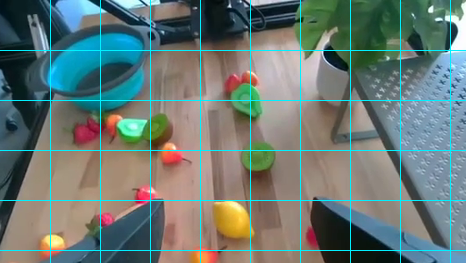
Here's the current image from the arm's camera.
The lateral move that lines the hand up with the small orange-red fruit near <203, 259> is 2.6cm left.
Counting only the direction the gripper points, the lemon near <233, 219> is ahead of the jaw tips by 21.0cm.
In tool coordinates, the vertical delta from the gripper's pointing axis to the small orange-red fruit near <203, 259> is 17.7cm down.
